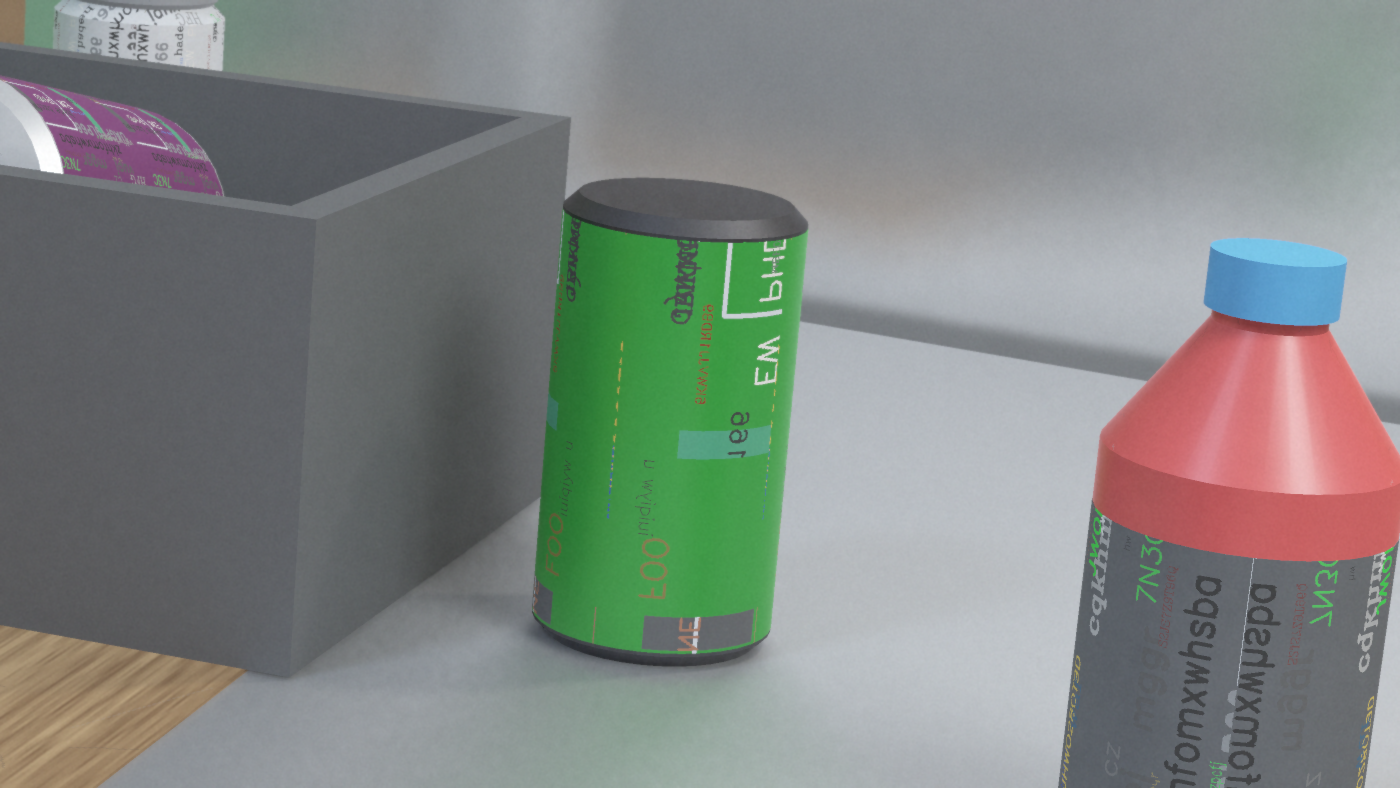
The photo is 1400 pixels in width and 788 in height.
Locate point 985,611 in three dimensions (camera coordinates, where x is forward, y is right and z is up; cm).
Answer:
(96.6, 8.3, -6.3)

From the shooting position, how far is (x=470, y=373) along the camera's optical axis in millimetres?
959

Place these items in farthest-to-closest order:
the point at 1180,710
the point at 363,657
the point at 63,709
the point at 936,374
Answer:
the point at 936,374, the point at 363,657, the point at 63,709, the point at 1180,710

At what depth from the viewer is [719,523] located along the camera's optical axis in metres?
0.882

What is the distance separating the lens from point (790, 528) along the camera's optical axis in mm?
1034

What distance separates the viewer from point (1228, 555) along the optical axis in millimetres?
716

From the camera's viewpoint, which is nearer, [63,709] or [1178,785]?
[1178,785]

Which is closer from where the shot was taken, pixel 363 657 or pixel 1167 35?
pixel 363 657

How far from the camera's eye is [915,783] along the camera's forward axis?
0.821 metres

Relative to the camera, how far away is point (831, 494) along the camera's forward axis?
1077 millimetres

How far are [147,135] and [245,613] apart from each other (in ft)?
0.570

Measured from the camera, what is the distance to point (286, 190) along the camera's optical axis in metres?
1.034

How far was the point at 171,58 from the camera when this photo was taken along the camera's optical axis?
123.4cm

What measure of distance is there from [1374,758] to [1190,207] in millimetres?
445

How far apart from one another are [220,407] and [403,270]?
0.073 metres

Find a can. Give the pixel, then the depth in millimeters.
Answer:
(668, 419), 872 millimeters

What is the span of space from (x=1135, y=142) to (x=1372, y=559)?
0.575m

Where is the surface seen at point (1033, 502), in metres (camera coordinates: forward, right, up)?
(1.088, 0.109, -0.035)
